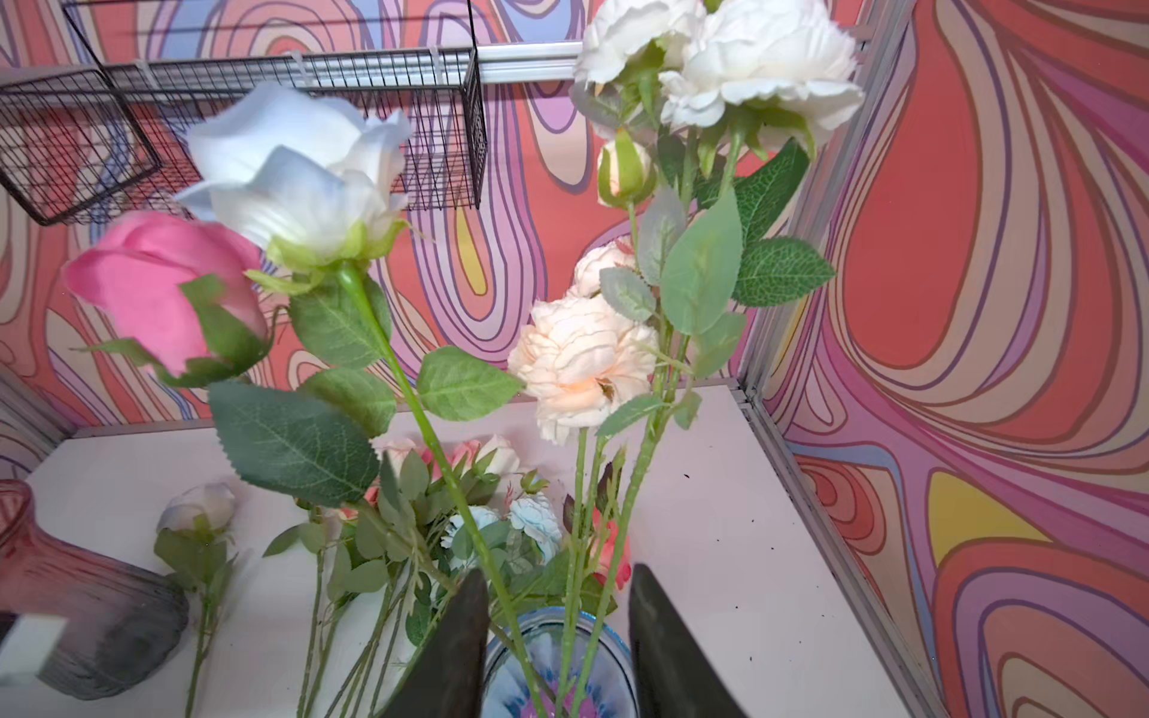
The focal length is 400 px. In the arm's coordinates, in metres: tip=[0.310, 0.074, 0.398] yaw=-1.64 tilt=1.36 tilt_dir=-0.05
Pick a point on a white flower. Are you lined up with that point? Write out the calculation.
White flower: at (580, 357)
Going straight down, the gripper lands: below the image
Error right in the image ~ 0.014 m
Error up in the image ~ 0.090 m
Image right, in the arm's axes = (cos(yaw), sin(yaw)) = (cos(-1.64), sin(-1.64)) = (-0.069, -0.998)
Image up, in the arm's axes = (-sin(yaw), cos(yaw)) = (0.998, -0.069)
Move = error right * image right + error up * image up = 0.014 * (-0.069, -0.998) + 0.090 * (0.998, -0.069) = (0.089, -0.020) m
New position = tip + move = (0.310, 0.074) + (0.089, -0.020) = (0.399, 0.054) m
Distance to move = sqrt(0.089**2 + (-0.020)**2) = 0.091 m
Lined up (within 0.02 m)? 0.091 >= 0.02, so no
